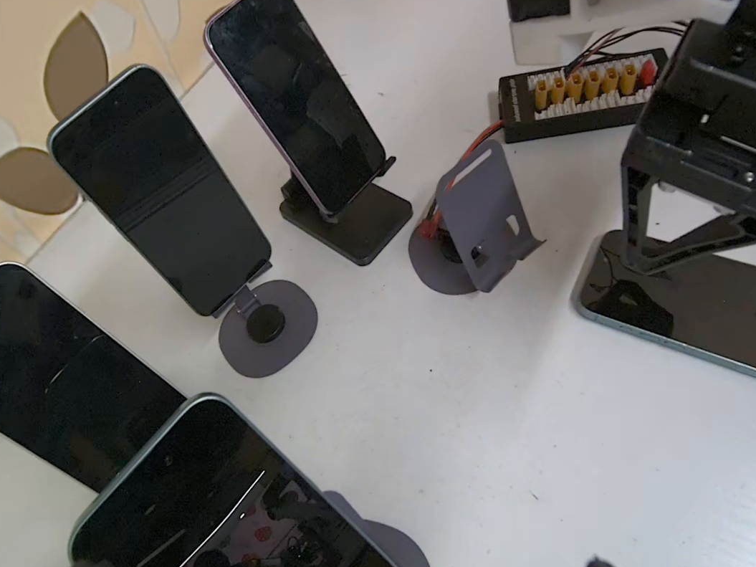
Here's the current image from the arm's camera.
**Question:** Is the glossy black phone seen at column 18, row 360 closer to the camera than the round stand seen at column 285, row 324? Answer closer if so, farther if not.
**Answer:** Closer.

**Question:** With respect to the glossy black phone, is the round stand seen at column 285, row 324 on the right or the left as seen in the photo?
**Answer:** Right.

